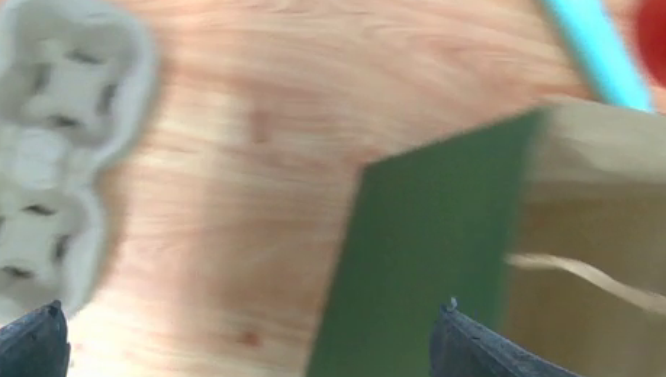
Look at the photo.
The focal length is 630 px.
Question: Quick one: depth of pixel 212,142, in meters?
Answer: ~0.487 m

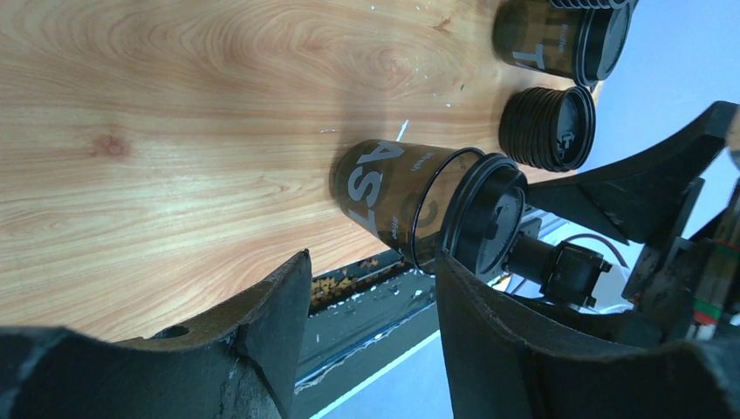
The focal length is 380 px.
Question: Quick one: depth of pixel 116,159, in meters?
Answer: ~0.182 m

